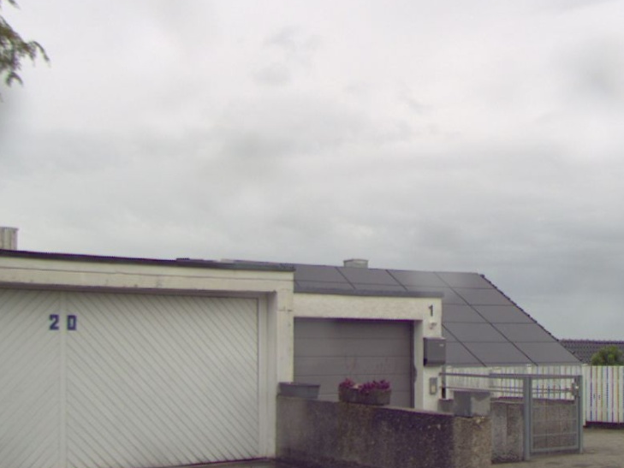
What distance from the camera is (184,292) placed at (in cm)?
1029

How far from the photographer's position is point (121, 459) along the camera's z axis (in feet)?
31.6

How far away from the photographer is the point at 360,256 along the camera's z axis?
80.9 ft

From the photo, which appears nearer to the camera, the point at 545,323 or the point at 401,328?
the point at 401,328

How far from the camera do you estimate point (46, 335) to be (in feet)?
30.6

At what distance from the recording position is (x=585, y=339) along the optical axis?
3585 centimetres

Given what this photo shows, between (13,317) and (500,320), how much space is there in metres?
16.3

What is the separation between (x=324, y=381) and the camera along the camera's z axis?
12.1m

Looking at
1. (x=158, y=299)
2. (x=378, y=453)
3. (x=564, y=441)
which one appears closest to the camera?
(x=378, y=453)

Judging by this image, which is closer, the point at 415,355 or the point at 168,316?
the point at 168,316

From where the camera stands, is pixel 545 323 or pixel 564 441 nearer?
pixel 564 441

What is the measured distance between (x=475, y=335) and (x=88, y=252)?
14.1 metres

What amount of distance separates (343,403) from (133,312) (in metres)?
2.68

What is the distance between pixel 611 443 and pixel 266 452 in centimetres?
509

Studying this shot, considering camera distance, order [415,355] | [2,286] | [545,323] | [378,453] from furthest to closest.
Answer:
[545,323] > [415,355] > [2,286] > [378,453]

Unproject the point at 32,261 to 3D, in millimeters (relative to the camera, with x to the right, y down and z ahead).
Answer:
(-2920, 294, 9104)

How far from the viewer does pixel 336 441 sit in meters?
9.26

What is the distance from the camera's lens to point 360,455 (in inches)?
346

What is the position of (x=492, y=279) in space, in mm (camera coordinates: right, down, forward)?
(5618, 1354, 26154)

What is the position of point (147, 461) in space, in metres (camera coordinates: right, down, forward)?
(-1.91, 2.55, 9.78)

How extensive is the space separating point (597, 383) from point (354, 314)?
5603 millimetres

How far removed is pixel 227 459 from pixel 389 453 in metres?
2.77

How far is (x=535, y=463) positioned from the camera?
10.5m
